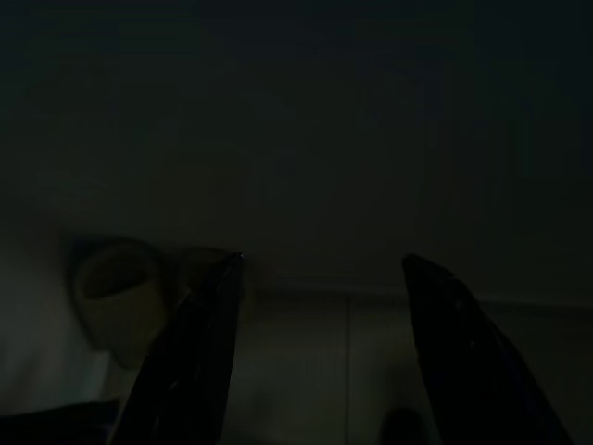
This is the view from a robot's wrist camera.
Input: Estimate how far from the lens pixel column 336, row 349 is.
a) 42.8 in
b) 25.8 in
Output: b
